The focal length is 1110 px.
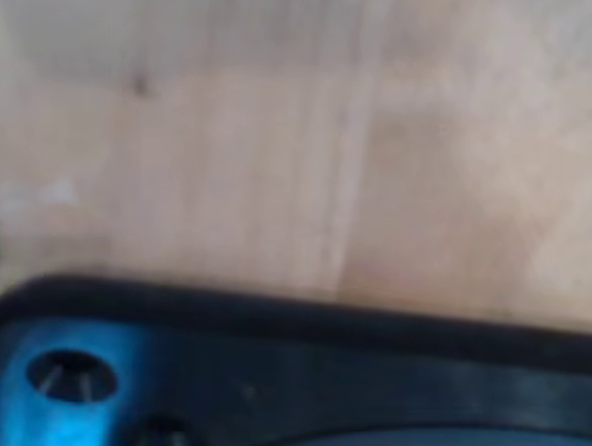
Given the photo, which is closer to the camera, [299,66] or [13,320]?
[299,66]

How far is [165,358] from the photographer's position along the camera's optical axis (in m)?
0.143

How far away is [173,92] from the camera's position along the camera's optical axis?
11.7 cm

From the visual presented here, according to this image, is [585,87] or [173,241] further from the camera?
[173,241]

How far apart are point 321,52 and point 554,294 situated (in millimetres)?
46

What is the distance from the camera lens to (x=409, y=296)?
139 mm

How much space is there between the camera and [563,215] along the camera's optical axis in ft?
0.418

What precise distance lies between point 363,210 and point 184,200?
21 mm

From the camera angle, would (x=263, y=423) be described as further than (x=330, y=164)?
Yes

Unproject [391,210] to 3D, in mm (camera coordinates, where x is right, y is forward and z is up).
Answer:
(11, 128, 1)

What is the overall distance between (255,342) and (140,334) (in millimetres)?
14

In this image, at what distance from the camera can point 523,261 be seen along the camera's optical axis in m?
0.133

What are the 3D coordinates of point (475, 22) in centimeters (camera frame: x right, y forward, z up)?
(1.8, 10.9, 2.0)

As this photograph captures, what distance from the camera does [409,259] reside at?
0.134 m

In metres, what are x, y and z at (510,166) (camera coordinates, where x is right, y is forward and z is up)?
(0.023, 0.122, 0.006)

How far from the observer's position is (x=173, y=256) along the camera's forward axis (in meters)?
0.136

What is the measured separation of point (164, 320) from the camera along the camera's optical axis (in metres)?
0.139

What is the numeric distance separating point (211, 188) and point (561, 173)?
3.9 centimetres

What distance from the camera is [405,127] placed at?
4.68 inches
